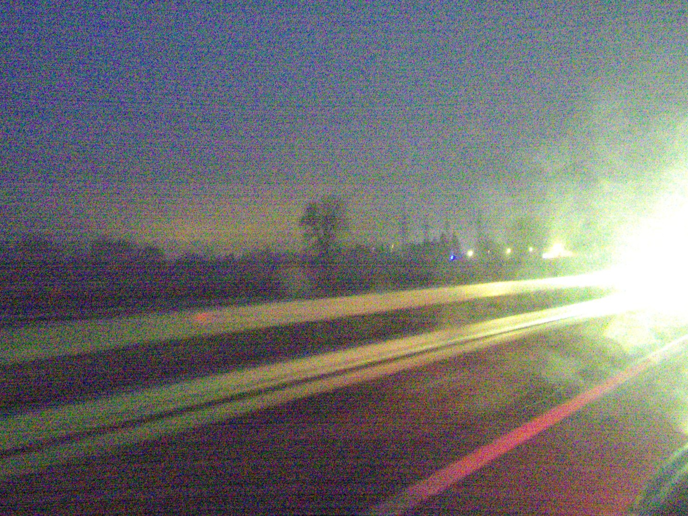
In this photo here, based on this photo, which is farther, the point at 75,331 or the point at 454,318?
the point at 454,318

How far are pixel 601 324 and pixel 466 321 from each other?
253cm

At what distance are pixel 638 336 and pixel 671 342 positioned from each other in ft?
1.52

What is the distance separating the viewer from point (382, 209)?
2.38m

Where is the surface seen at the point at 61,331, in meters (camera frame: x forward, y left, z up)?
(5.75, 3.87, -0.97)

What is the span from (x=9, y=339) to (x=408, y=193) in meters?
5.58

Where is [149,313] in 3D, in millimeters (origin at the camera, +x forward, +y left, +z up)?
(6850, 3152, -868)

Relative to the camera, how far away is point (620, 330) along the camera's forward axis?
26.5 feet

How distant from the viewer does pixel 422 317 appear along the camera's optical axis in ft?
29.9

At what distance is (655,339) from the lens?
24.7 ft

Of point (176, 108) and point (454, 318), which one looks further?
point (454, 318)

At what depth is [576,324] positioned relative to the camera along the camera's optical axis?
779cm

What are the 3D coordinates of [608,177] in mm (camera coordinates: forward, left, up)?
(2389, -1455, 429)

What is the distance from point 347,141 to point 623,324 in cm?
842

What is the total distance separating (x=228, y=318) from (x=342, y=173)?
18.2 feet

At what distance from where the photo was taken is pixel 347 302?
9.33 m

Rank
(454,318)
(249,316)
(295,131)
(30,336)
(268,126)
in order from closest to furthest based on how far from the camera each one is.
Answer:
(268,126) → (295,131) → (30,336) → (249,316) → (454,318)

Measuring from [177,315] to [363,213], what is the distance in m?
5.75

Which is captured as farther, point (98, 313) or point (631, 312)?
point (631, 312)

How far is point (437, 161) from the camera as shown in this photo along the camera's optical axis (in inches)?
102

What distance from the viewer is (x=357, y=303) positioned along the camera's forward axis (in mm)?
9366

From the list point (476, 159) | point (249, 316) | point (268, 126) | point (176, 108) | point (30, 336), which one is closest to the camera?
point (176, 108)

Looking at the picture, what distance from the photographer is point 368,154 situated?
8.45 ft
